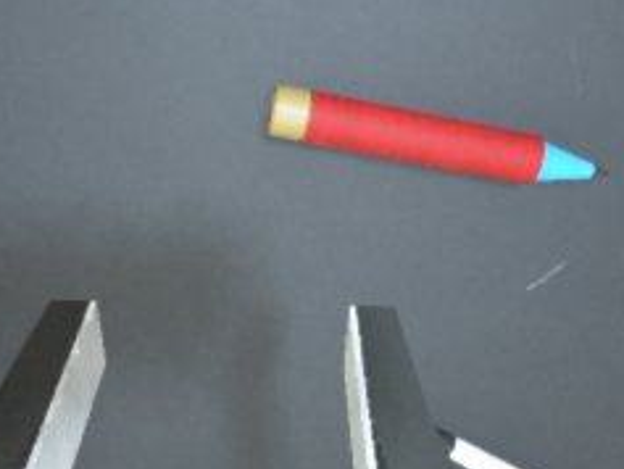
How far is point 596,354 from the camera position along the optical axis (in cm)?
28.3

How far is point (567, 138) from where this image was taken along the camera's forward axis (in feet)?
0.823

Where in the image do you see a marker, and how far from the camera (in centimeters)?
(419, 138), 22.9 centimeters

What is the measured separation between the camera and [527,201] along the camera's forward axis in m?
0.258

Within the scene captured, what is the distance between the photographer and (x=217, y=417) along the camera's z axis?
27.8cm

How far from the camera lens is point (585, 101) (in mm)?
247
